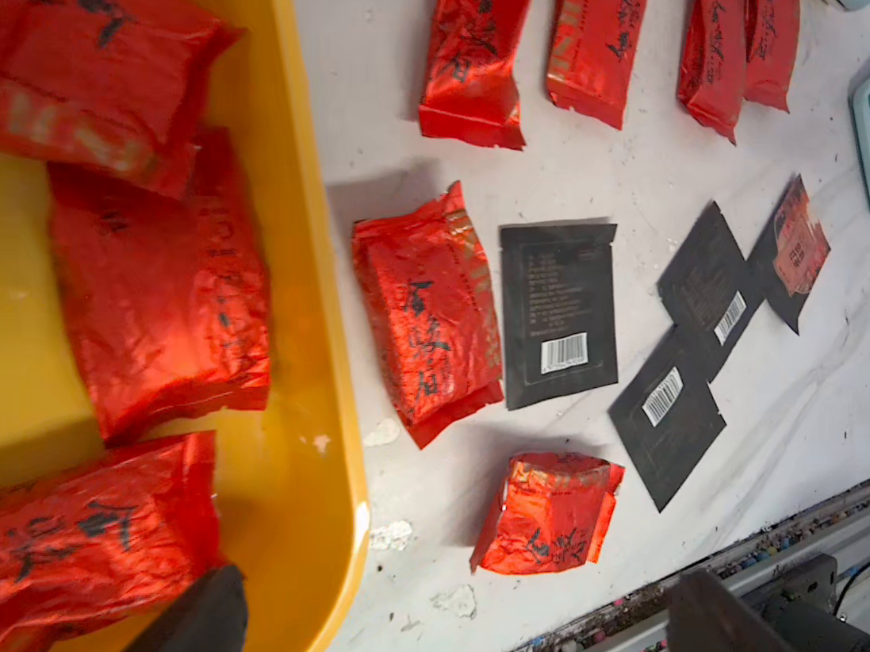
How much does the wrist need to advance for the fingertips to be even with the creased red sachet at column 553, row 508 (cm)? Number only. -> 13.1
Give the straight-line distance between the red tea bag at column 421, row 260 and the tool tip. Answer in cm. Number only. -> 14.3
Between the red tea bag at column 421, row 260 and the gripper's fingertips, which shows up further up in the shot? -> the red tea bag at column 421, row 260
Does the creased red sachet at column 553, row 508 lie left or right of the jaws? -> right
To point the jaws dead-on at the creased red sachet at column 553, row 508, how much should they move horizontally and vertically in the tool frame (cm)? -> right: 4.5, down: 11.9
